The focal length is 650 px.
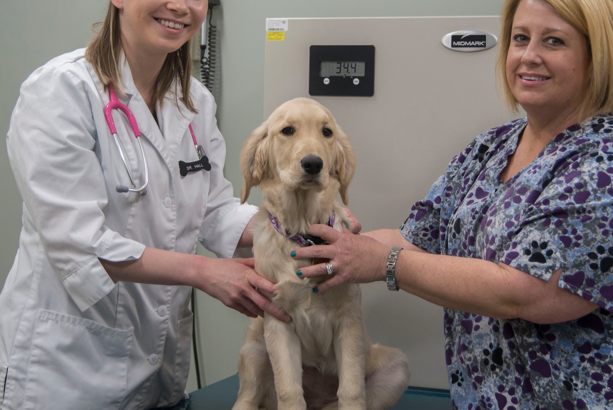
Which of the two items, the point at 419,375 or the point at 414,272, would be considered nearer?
the point at 414,272

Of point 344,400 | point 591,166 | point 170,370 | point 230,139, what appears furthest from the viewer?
point 230,139

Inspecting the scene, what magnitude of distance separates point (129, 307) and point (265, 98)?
0.94 m

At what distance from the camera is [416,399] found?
1917mm

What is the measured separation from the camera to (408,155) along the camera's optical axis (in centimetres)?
213

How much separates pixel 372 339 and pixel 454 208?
0.77 metres

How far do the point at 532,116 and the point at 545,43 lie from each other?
6.9 inches

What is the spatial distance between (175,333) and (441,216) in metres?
0.78

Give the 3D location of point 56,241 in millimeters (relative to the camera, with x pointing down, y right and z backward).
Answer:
(80, -547, -1471)

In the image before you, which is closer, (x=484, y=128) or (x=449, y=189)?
(x=449, y=189)

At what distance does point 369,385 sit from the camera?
1623 millimetres

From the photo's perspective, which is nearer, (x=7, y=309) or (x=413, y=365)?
(x=7, y=309)

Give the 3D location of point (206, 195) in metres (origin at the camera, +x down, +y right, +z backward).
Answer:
(-0.03, -0.28, -1.83)

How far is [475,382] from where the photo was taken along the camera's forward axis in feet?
4.46

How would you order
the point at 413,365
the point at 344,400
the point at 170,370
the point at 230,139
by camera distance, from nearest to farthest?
the point at 344,400 < the point at 170,370 < the point at 413,365 < the point at 230,139

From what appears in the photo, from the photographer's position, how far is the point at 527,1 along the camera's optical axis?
1.34 meters

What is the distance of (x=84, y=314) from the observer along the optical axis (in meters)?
1.64

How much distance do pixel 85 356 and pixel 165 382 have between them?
0.26m

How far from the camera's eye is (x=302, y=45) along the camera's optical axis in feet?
7.33

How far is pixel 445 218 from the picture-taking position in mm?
1621

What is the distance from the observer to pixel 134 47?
5.53ft

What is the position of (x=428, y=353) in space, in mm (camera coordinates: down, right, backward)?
(482, 397, -2110)

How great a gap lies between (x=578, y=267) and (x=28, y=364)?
1266 mm
